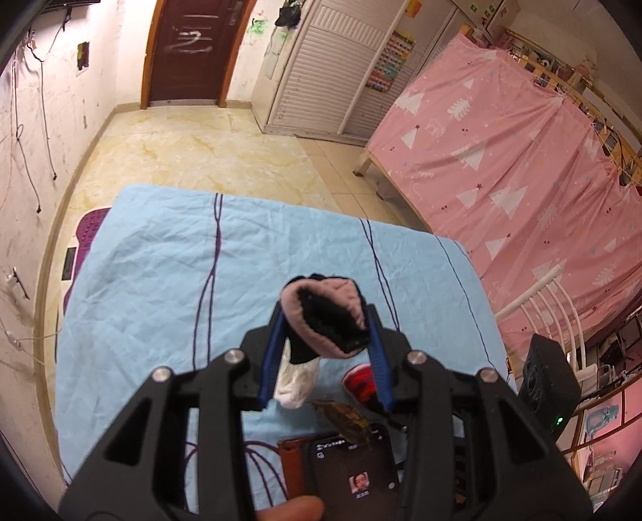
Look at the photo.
The camera is separated from point (411,51) by 168.8 cm.
In this photo, of point (126,250) and point (447,236), the more distant one is point (447,236).
In the comparison between point (327,406) and point (195,404), the closer to the camera is point (195,404).
Point (213,291) appears at a camera distance of 21.4 cm.
From where the picture was taken, point (216,302) is about 20.8 cm away.
